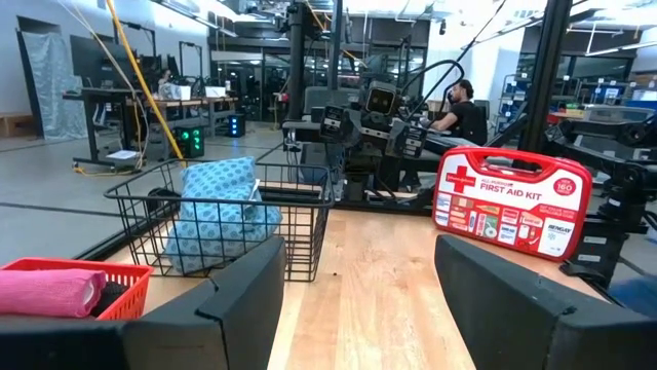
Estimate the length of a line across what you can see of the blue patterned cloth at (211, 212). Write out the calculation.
Physical size ≈ 15.2 cm
Edges: (169, 234), (257, 190)
Apparent size = sqrt((257 - 169)^2 + (234 - 190)^2) = 98 px
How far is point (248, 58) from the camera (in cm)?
542.2
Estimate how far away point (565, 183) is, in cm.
53.0
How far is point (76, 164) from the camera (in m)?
3.808
